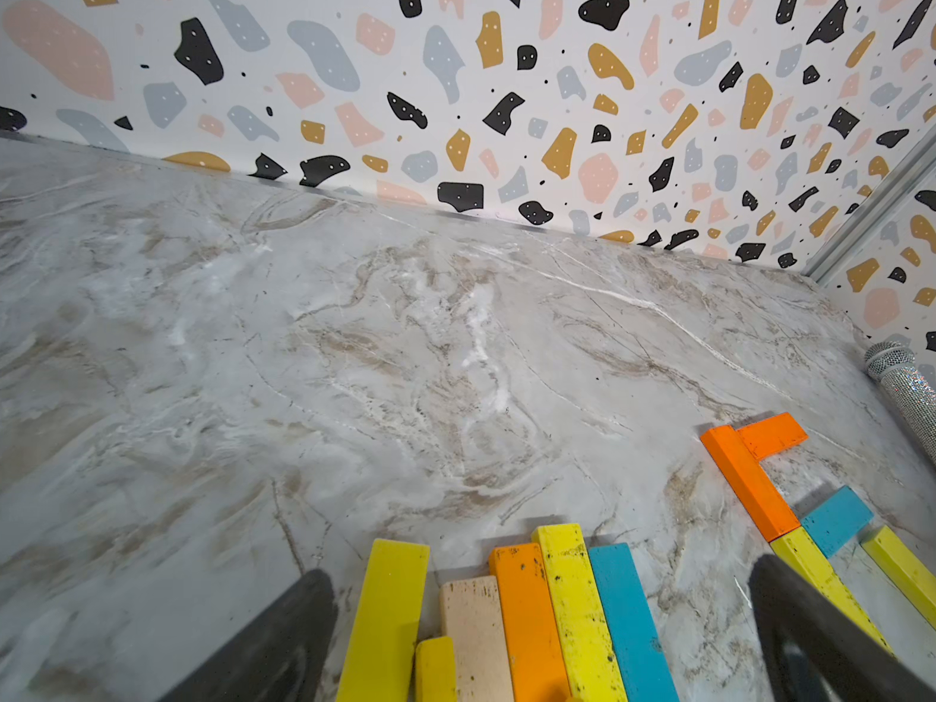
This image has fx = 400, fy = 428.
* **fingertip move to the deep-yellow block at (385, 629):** 66 mm left; 101 mm down; 51 mm forward.
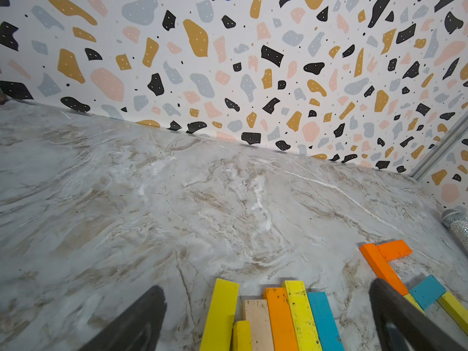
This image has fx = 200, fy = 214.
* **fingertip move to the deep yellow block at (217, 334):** 44 mm left; 136 mm down; 54 mm forward.
